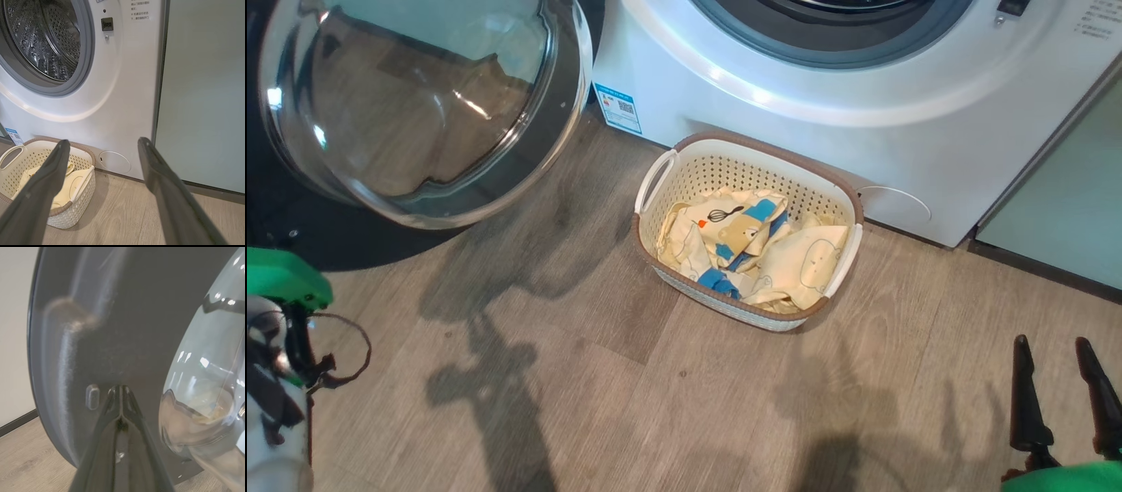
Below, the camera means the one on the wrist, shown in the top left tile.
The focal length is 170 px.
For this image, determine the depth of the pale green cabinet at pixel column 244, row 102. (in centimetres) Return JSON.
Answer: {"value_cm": 31.8}
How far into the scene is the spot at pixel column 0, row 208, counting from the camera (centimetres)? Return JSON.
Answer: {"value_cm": 52.4}
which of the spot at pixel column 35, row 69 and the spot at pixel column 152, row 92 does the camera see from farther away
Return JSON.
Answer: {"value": "spot at pixel column 35, row 69"}
